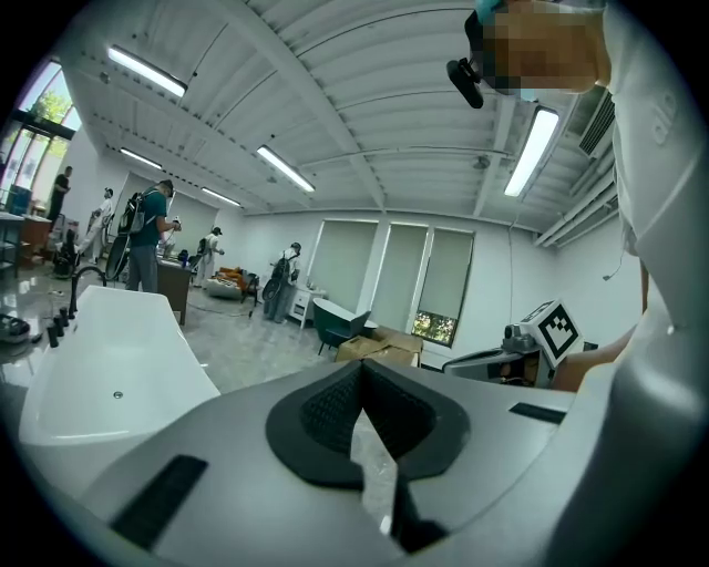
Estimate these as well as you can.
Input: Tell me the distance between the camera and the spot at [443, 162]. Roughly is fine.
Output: 1.8 m
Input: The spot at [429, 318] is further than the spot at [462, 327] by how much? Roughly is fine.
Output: 0.4 m
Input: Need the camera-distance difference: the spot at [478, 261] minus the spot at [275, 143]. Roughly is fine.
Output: 0.6 m
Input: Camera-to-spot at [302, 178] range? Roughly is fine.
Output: 2.5 m
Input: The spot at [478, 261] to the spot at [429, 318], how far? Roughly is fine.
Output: 1.4 m
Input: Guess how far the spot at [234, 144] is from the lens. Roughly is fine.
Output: 2.0 m
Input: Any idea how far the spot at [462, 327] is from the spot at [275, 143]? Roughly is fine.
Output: 4.3 m
